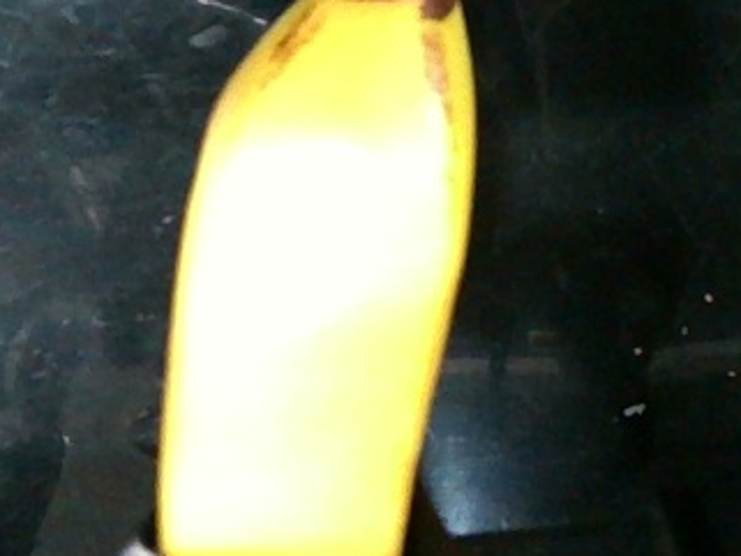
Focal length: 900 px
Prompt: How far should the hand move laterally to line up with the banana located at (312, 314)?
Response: 11 millimeters to the left

